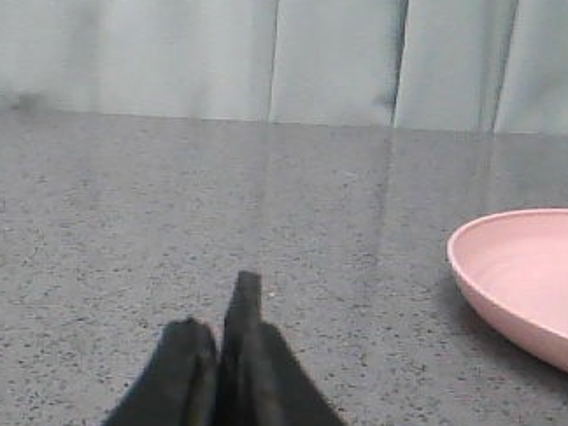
For pixel [100, 279] versus pixel [495, 421], closer to the camera is pixel [495, 421].
The camera sees pixel [563, 62] at a depth of 813 mm.
In camera coordinates, pixel [55, 362] has a depth of 348 mm.
